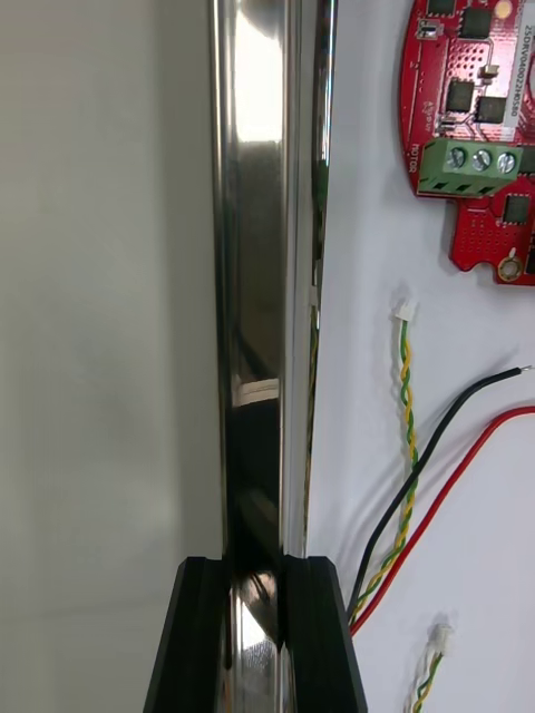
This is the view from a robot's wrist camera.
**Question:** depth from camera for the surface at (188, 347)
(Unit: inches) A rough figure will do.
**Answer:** 4 inches

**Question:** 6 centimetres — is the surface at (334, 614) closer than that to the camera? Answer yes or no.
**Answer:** no

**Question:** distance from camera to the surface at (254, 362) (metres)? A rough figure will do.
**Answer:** 0.08 metres

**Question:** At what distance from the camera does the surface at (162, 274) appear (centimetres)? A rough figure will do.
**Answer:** 10 centimetres

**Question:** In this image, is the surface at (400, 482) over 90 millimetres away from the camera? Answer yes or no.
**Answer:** yes

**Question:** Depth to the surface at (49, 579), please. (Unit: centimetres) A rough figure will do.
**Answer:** 12 centimetres

